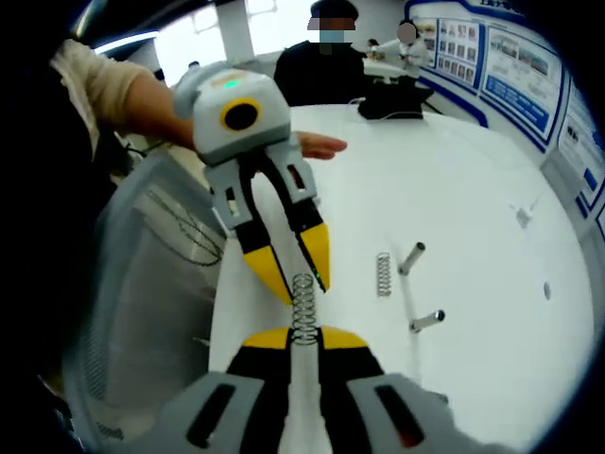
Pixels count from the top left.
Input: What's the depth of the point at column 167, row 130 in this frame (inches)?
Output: approximately 7.6 inches
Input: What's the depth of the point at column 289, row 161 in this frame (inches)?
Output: approximately 6.0 inches
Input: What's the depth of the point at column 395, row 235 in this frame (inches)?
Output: approximately 10.0 inches
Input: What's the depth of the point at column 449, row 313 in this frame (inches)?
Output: approximately 7.2 inches
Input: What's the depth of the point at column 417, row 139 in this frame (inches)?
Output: approximately 16.0 inches
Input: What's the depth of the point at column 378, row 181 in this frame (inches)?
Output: approximately 12.6 inches
